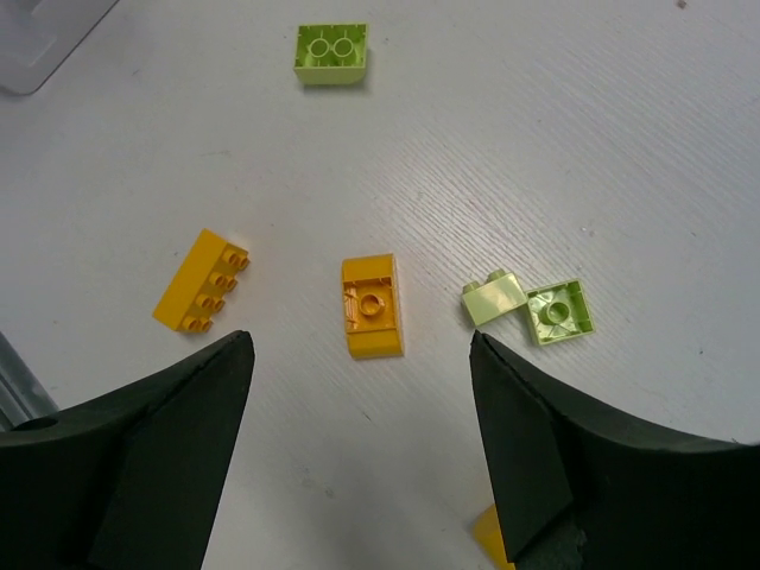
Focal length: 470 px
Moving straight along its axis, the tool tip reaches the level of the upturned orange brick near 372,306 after 90 millimeters.
